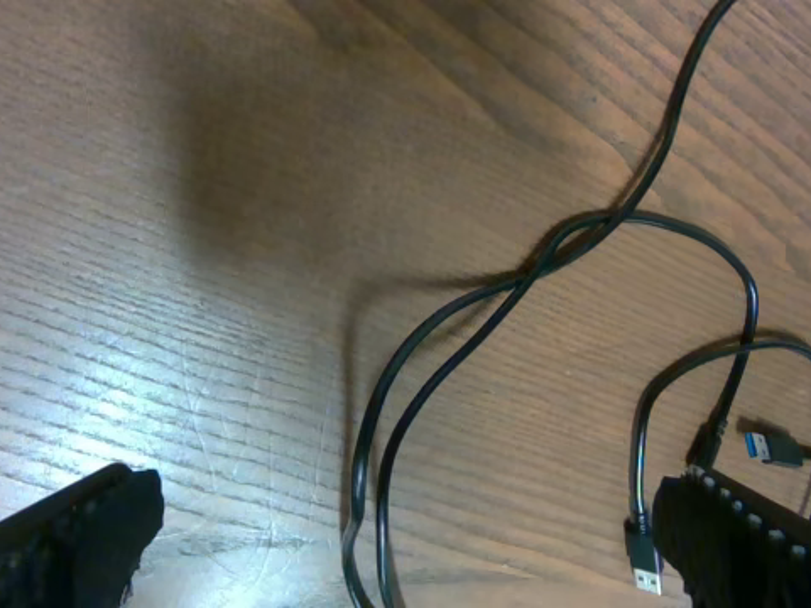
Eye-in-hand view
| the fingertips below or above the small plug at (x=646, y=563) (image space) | above |
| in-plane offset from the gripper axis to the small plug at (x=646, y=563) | right 116 millimeters / down 159 millimeters |
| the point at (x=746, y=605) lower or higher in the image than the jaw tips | lower |
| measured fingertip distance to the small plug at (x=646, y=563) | 227 millimeters |
